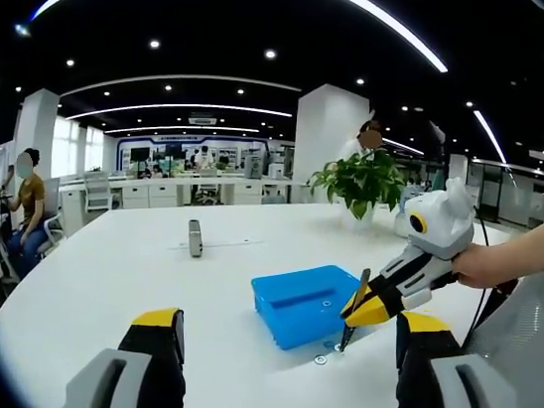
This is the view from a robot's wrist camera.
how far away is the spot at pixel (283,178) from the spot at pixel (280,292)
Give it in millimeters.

That's roughly 3167mm.

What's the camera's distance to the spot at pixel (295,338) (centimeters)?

22.0cm from the camera.

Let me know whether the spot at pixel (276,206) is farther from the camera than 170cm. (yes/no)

No

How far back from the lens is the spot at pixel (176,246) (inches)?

About 21.3in.

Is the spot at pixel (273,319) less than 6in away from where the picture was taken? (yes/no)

No

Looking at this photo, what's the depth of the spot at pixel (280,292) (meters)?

That's 0.326m.

